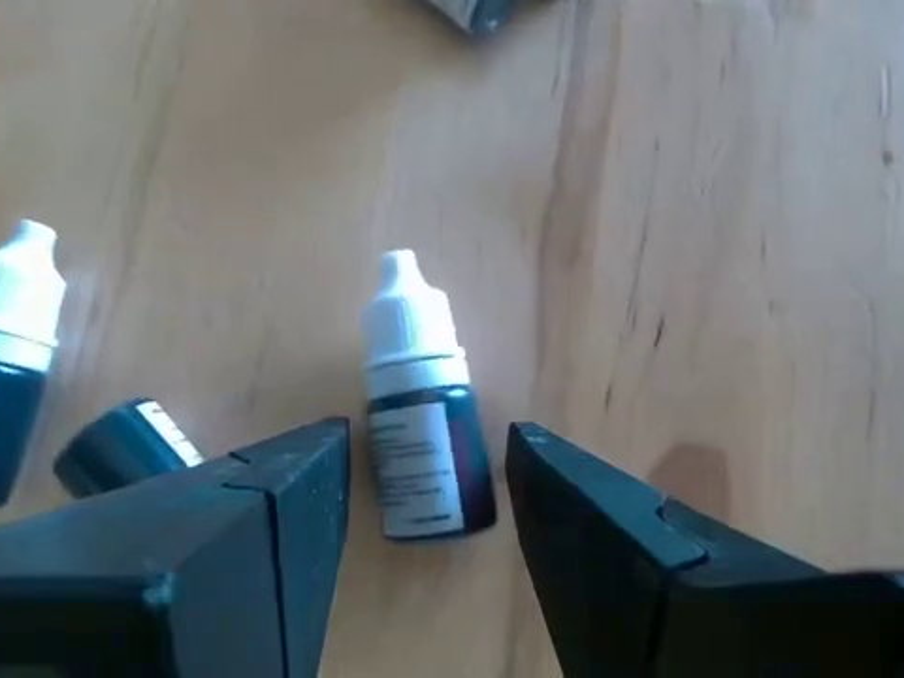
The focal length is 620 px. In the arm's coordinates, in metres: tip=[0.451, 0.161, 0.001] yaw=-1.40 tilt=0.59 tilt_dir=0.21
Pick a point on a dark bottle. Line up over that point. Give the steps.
Dark bottle: at (419, 419)
Going straight down, the gripper lands at: (437, 447)
Offset right in the picture ≈ -0.003 m
Offset up in the picture ≈ 0.004 m
Picture right, in the arm's axes = (cos(yaw), sin(yaw)) = (cos(-1.40), sin(-1.40)) = (0.170, -0.985)
Picture up, in the arm's axes = (-sin(yaw), cos(yaw)) = (0.985, 0.170)
Move = offset right × picture right + offset up × picture up = -0.003 × (0.170, -0.985) + 0.004 × (0.985, 0.170) = (0.003, 0.004) m
New position = tip + move = (0.451, 0.161) + (0.003, 0.004) = (0.454, 0.165) m
Distance to move = √(0.003² + 0.004²) = 0.005 m
Lined up to begin with (within 0.02 m)? 0.005 < 0.02, so yes
